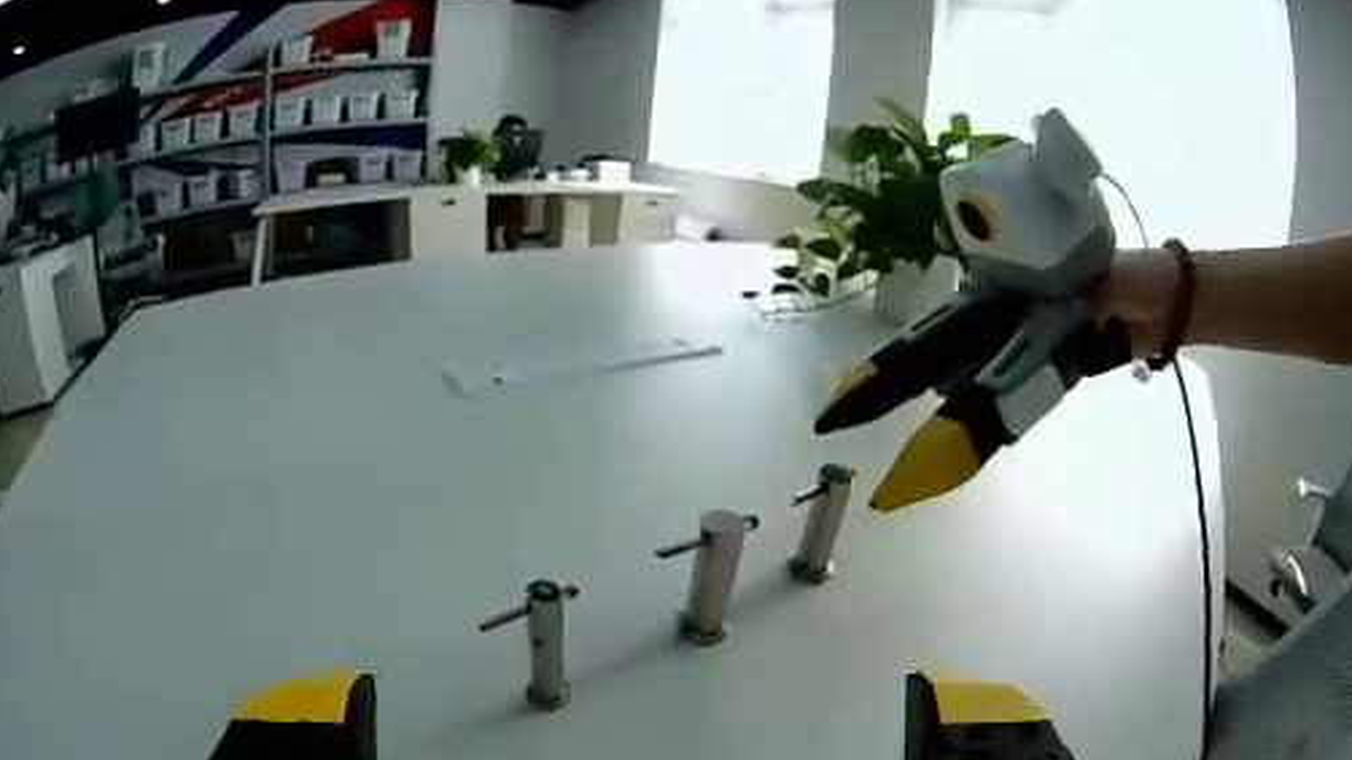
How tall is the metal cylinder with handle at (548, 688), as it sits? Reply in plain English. Its top is 0.064 m up.
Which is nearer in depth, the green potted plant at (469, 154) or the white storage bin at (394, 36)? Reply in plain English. I'd say the green potted plant.
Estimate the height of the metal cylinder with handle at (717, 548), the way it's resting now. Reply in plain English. It's 0.066 m tall.
